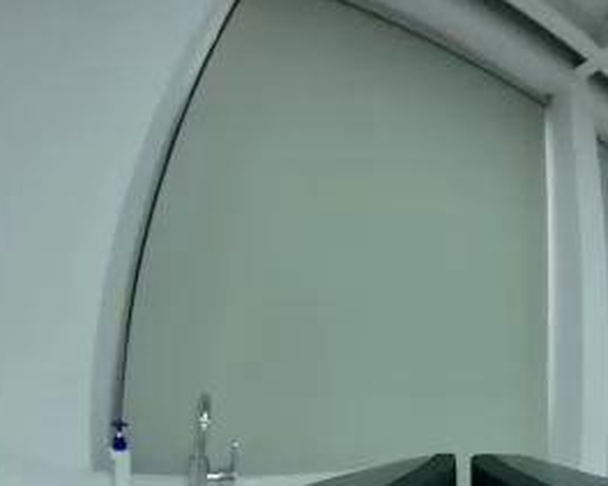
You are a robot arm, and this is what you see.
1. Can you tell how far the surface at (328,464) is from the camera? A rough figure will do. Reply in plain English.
From the viewpoint of this photo, the surface at (328,464) is 0.93 m away.
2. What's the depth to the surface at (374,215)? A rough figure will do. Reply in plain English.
In this image, the depth of the surface at (374,215) is roughly 1.17 m.
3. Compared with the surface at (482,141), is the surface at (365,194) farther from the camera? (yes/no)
no
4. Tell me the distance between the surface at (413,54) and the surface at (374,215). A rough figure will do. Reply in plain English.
Going straight from the surface at (413,54) to the surface at (374,215) covers 0.81 m.
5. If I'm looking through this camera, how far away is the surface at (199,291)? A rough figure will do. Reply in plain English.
From where the picture was taken, the surface at (199,291) is about 1.01 m away.
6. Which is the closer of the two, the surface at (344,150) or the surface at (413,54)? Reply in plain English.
Between the surface at (344,150) and the surface at (413,54), the one more in the foreground is the surface at (344,150).
